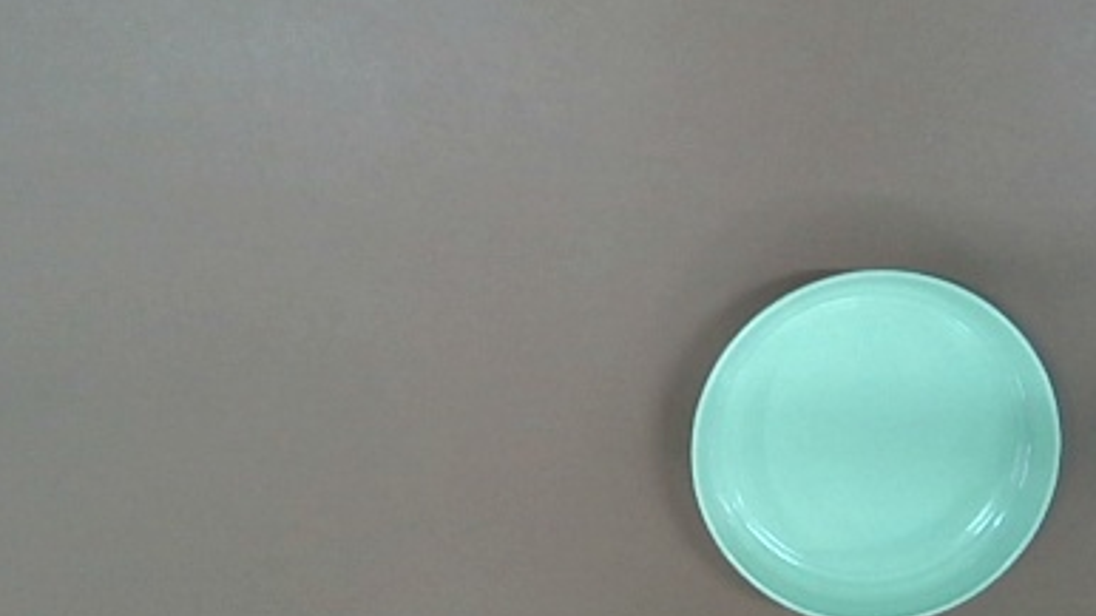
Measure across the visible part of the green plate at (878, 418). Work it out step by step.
Actual size ~ 19.7 cm
Edges: (694, 447), (1057, 447)
Apparent size = 1057 - 694 = 363 px
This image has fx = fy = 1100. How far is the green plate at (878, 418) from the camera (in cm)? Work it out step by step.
Depth = focal length * actual size / apparent size = 1100 * 19.7 / 363 = 59.7 cm
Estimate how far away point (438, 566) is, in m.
0.636
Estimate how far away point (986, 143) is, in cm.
59.5
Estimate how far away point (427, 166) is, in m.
0.598
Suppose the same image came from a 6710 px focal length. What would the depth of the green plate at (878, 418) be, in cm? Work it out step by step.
Depth = focal length * actual size / apparent size = 6710 * 19.7 / 363 = 364.2 cm
